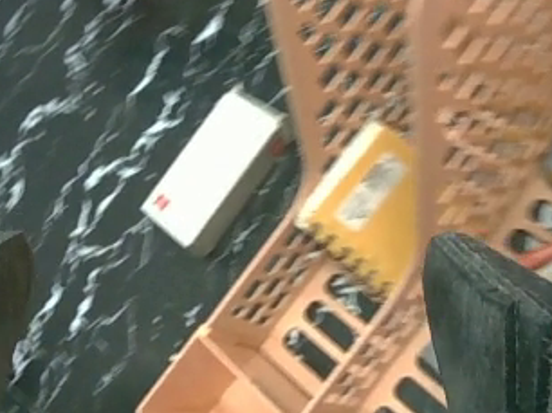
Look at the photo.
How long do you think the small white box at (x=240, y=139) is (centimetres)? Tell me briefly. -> close to 11.8cm
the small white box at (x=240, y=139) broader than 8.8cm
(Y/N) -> N
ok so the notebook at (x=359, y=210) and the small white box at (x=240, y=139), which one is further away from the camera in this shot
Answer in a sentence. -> The small white box, it's more distant.
